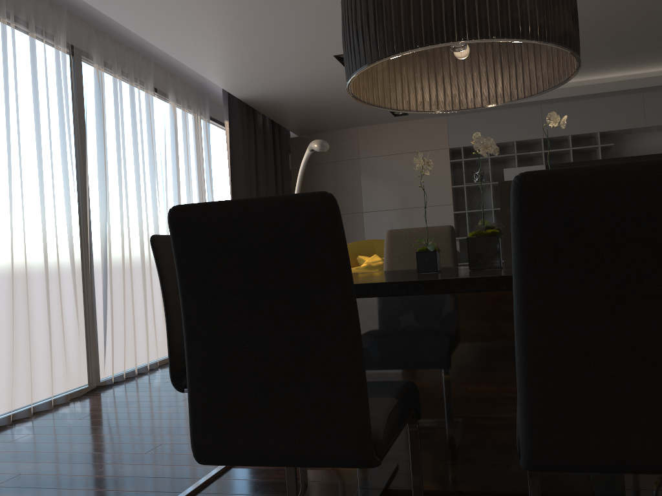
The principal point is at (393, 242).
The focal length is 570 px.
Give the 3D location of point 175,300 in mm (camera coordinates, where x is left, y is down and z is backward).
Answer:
(790, 211, -2061)

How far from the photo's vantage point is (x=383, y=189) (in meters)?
7.23

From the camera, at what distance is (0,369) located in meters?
3.24

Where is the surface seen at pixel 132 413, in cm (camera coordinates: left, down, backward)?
(154, 101, -336)

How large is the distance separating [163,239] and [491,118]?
545 centimetres

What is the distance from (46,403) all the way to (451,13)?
11.3 feet

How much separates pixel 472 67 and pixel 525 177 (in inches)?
37.5

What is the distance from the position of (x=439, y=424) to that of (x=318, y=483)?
540 millimetres

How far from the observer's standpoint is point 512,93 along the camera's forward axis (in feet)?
7.20

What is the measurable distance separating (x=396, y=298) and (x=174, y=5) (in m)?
2.73

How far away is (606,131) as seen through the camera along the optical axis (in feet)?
21.8

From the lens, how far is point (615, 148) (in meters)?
6.96

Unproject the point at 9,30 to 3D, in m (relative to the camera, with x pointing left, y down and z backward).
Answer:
(2.35, -1.30, -3.48)

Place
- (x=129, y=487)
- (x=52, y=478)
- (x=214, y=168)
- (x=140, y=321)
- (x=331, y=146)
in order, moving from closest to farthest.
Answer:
(x=129, y=487), (x=52, y=478), (x=140, y=321), (x=214, y=168), (x=331, y=146)

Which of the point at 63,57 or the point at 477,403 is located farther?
the point at 63,57

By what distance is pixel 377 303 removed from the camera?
6.57ft

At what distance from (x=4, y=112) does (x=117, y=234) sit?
4.15ft

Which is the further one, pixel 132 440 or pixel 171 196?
pixel 171 196

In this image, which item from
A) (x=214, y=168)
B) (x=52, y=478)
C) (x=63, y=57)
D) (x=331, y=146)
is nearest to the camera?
(x=52, y=478)

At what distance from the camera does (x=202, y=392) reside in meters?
1.20

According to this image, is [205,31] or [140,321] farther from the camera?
[140,321]

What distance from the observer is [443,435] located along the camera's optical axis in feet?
6.38

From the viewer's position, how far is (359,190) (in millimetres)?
7301
